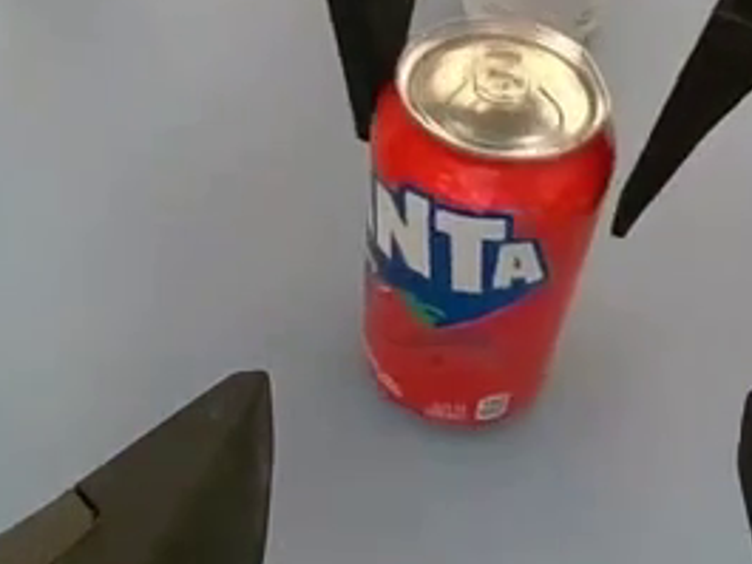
The distance from the camera to the red can located at 495,106 is 22.1 cm.
Measured across, the red can located at 495,106 comes to 5.8 cm.
